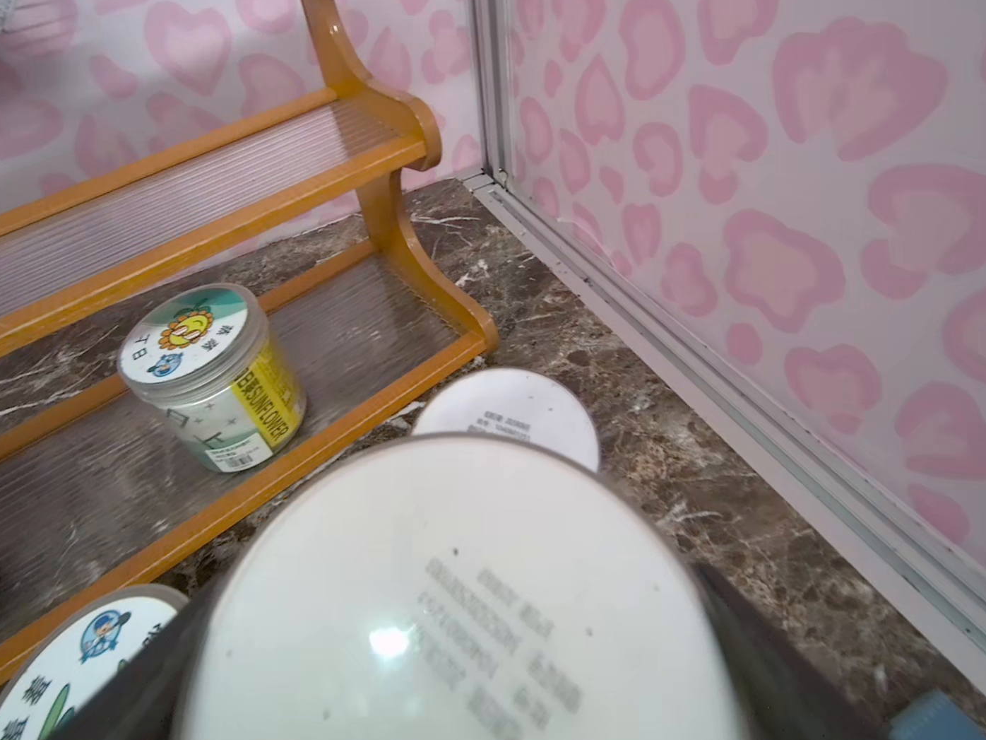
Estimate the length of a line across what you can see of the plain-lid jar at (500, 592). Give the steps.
Real span ≈ 8.0 cm
Endpoints: (221, 592), (698, 592)
Span in pixels = 698 − 221 = 477 px
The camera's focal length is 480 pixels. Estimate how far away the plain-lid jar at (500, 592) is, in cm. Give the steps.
Distance = focal length × real span ÷ span in pixels = 480 × 8.0 ÷ 477 = 8.1 cm
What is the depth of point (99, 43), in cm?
42.8
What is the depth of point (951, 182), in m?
0.24
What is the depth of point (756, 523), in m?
0.27
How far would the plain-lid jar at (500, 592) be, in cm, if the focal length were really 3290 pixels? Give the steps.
Distance = focal length × real span ÷ span in pixels = 3290 × 8.0 ÷ 477 = 55.2 cm
